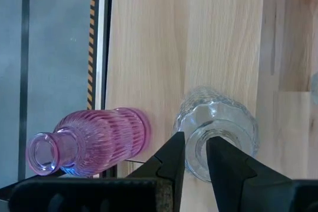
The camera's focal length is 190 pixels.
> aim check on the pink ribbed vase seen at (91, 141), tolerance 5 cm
No
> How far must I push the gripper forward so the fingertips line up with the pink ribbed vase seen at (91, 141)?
4.1 cm
